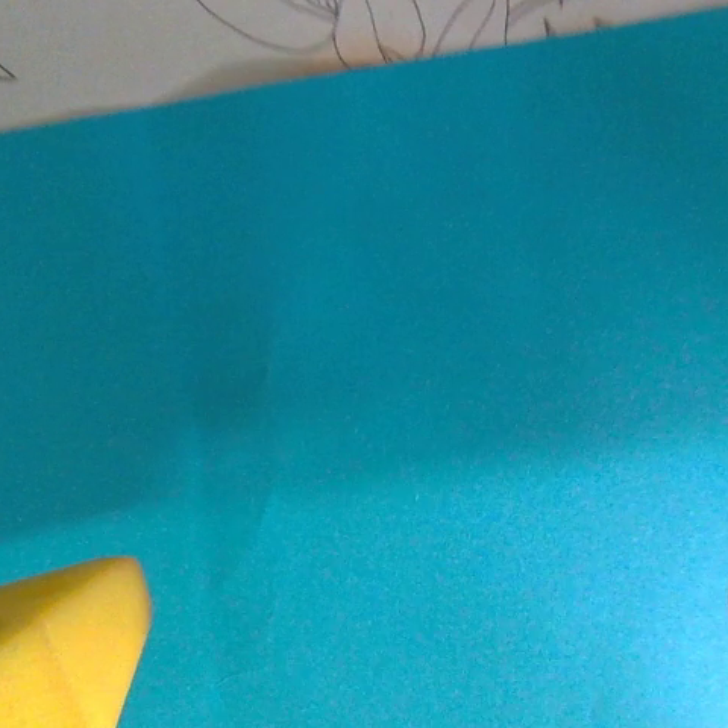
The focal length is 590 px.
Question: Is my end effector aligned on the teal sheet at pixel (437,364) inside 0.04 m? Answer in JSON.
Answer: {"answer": true}

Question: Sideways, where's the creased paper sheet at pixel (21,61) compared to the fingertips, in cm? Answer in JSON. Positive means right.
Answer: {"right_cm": -6.8}

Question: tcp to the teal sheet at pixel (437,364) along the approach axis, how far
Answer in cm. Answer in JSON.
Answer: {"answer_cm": 3.3}

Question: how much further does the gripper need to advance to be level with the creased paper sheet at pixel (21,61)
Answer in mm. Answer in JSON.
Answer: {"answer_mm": 37}

